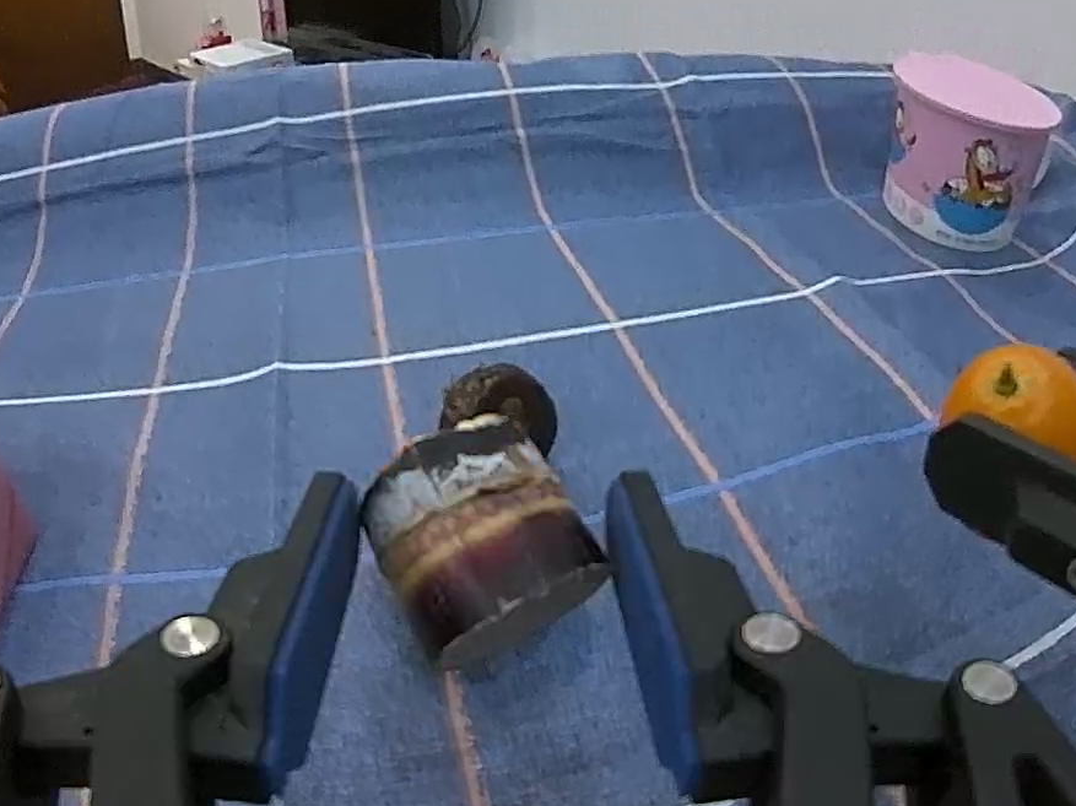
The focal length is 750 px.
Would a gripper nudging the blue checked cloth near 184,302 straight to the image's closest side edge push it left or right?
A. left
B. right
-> A
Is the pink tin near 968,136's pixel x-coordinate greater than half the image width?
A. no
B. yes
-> B
